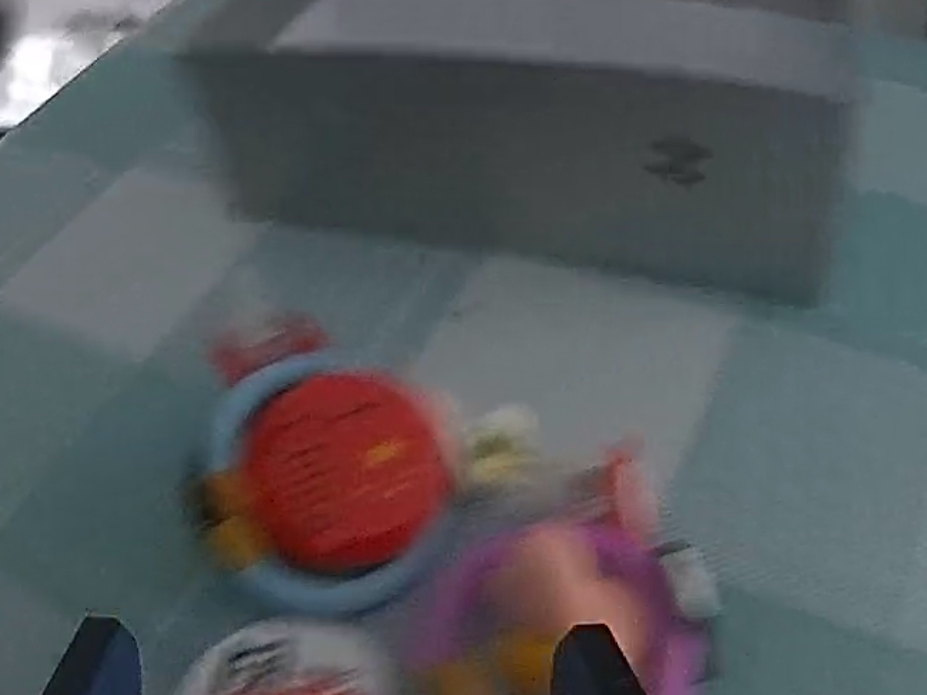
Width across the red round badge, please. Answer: roughly 4.0 cm
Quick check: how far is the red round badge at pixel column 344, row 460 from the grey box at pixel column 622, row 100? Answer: roughly 10.4 cm
